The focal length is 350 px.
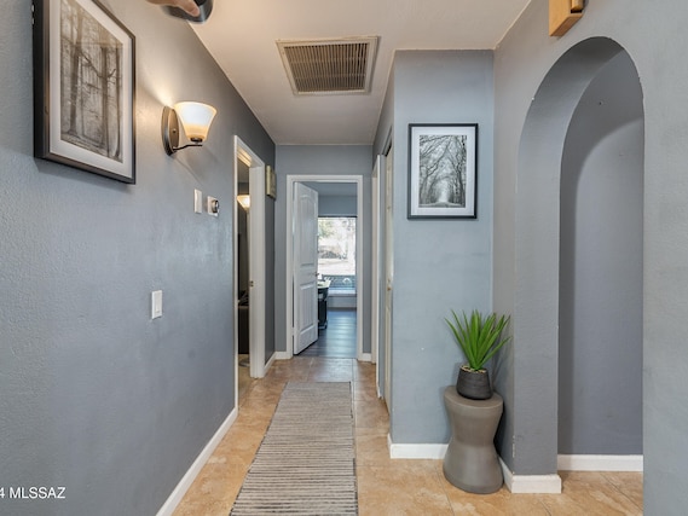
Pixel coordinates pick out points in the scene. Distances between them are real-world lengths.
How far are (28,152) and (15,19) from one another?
32 cm

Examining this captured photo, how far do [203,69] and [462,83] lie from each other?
4.96ft

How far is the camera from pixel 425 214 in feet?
6.72

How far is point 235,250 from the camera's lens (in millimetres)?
2687

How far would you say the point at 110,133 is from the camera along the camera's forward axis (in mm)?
1195

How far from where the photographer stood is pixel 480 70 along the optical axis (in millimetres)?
2035

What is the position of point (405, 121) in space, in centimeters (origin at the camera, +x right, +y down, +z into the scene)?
(37, -81, 207)

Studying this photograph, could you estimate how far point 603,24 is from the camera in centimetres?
115

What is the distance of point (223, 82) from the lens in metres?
2.34

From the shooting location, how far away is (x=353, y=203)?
24.0 feet

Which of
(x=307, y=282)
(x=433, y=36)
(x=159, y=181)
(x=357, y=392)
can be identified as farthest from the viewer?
(x=307, y=282)

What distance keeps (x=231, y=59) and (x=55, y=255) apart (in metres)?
1.72

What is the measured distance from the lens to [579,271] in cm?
189

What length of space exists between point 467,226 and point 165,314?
1.67 m

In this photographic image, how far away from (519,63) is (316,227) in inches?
127

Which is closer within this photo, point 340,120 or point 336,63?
point 336,63

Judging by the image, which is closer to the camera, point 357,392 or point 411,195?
point 411,195

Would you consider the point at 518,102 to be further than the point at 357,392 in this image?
No

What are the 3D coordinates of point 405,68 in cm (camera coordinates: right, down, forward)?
(37, -112, 206)

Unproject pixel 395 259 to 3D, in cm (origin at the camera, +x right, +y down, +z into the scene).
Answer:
(31, 1, 208)

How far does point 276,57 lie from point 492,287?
190 centimetres

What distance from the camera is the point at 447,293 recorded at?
2065mm

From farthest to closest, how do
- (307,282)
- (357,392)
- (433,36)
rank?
1. (307,282)
2. (357,392)
3. (433,36)
